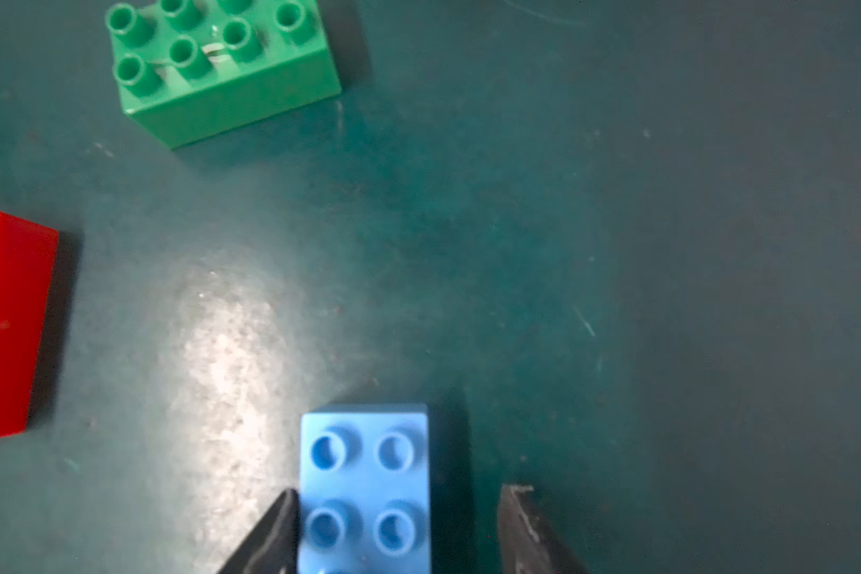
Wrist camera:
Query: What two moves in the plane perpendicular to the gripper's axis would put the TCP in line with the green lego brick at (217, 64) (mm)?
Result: Left 53 millimeters; up 103 millimeters.
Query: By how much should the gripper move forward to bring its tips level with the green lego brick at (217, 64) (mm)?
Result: 65 millimeters.
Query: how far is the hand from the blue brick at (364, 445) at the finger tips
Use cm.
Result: 2.2 centimeters.
